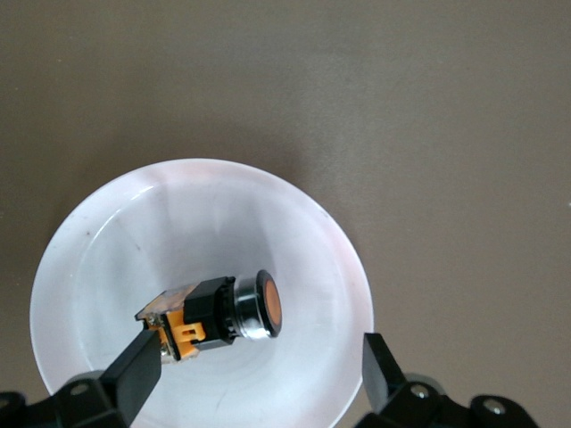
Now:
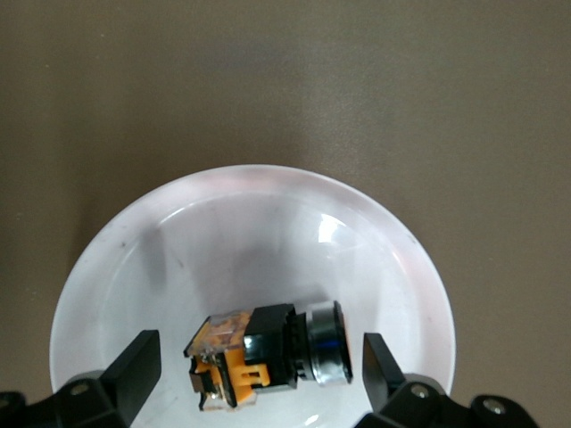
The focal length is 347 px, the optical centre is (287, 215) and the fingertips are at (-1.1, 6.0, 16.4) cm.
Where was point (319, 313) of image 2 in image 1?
[245, 280]
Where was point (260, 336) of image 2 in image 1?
[196, 301]
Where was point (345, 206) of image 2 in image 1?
[272, 192]
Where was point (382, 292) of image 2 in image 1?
[313, 264]
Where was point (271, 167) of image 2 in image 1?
[207, 160]
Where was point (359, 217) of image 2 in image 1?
[284, 201]
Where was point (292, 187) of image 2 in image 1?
[225, 177]
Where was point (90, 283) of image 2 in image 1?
[61, 267]
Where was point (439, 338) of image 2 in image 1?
[361, 299]
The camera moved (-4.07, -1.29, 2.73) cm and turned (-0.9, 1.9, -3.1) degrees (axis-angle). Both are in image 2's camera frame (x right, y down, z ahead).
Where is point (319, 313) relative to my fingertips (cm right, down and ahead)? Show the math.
In image 1: (245, 280)
Lens distortion: small
Corrected for the turn = (245, 280) rotated by (0.9, -1.9, 3.1) degrees = (230, 272)
Parallax in x = 230 - 319 = -89 px
Pixels from centre = 230 - 287 = -57 px
Depth = (focal length * move right - pixels from centre * move ahead) / parallax = (347 * (-4.07) - (-57) * 2.73) / (-89) = (-1412.29 - (-155.61)) / (-89) = -1256.68 / (-89) = 14.1 cm
Right of the camera = (x - centre x) * depth / focal length = (319 - 287) * 14.1 / 347 = 1.3 cm
Down from the camera = (y - centre y) * depth / focal length = (313 - 215) * 14.1 / 347 = 4.0 cm
Offset = (right, down, depth) - fingertips = (1.3, 4.0, 14.1) - (-1.1, 6.0, 16.4) = (2.4, -2.0, -2.3) cm
Would closing now pinch that exact spot? no
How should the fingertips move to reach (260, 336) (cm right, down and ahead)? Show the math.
In image 1: (196, 301)
Lens distortion: small
Corrected for the turn = (196, 301) rotated by (0.9, -1.9, 3.1) degrees = (180, 291)
Parallax in x = 180 - 260 = -80 px
Pixels from centre = 180 - 287 = -107 px
Depth = (focal length * move right - pixels from centre * move ahead) / parallax = (347 * (-4.07) - (-107) * 2.73) / (-80) = (-1412.29 - (-292.11)) / (-80) = -1120.18 / (-80) = 14.0 cm
Right of the camera = (x - centre x) * depth / focal length = (260 - 287) * 14.0 / 347 = -1.1 cm
Down from the camera = (y - centre y) * depth / focal length = (336 - 215) * 14.0 / 347 = 4.9 cm
Offset = (right, down, depth) - fingertips = (-1.1, 4.9, 14.0) - (-1.1, 6.0, 16.4) = (0.0, -1.1, -2.4) cm
Would closing now pinch that exact spot? maybe
